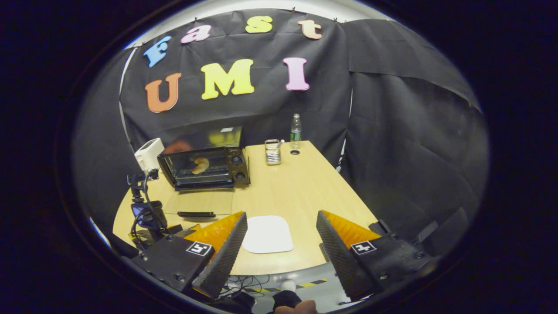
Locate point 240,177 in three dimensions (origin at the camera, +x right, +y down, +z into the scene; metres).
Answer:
(-0.146, 0.070, 0.503)

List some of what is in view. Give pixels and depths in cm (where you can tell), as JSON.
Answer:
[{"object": "black electric oven", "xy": [204, 166], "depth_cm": 52.8}, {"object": "bottle", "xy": [296, 129], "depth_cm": 76.0}, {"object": "white toaster", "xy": [148, 153]}, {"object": "white plate", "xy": [267, 234], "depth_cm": 34.1}, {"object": "clear holder", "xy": [273, 152]}]

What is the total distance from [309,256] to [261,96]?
3.156 ft

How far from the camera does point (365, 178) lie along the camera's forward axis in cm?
89.7

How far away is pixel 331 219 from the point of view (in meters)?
0.117

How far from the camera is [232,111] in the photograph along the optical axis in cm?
83.6

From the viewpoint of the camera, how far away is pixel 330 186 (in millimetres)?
521

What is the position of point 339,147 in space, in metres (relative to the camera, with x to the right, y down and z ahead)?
(0.525, -0.133, 1.127)

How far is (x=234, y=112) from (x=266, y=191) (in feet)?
2.111

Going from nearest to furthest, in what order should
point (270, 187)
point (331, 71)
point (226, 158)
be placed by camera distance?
point (226, 158), point (270, 187), point (331, 71)

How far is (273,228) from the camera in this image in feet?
1.189

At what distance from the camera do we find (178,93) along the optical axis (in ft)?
2.072

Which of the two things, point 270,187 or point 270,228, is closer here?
point 270,228

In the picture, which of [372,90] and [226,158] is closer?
[226,158]

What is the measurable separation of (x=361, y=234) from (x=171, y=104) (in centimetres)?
109.1

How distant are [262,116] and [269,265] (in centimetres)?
90.8

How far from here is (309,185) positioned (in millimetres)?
532

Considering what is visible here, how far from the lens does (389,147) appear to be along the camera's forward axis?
0.667 meters
